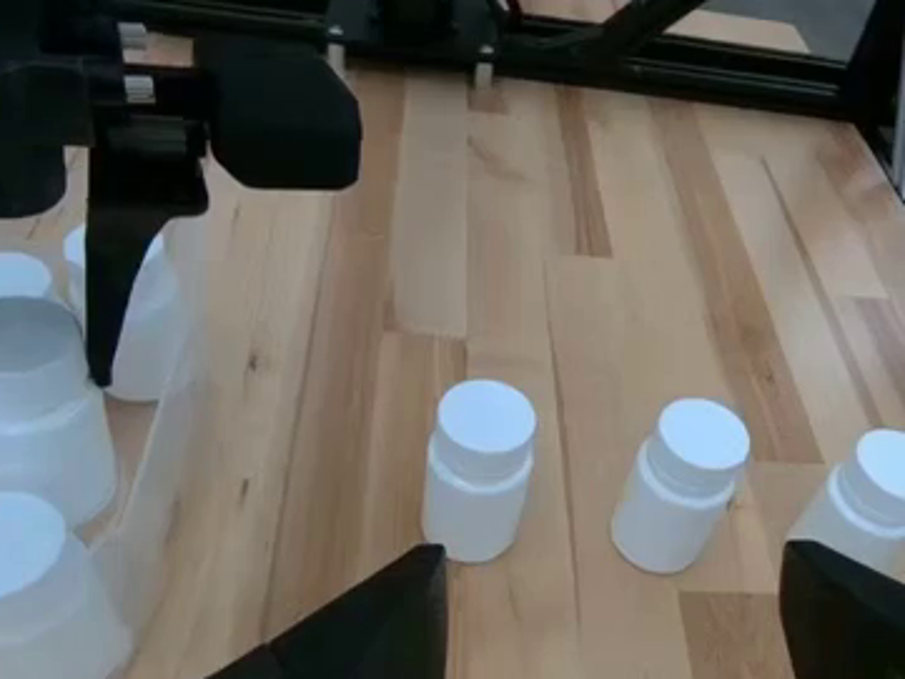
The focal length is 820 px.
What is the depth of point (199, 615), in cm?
29.8
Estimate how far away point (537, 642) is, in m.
0.314
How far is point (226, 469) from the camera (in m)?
0.342
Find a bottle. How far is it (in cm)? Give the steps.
Pixel: (690, 457)
Edges: (634, 463), (726, 509)
Apparent size = √((726 − 634)² + (509 − 463)²) = 103 px
Real size ≈ 3.9 cm
Distance = focal length × real size / apparent size = 820 × 3.9 / 103 = 31.0 cm
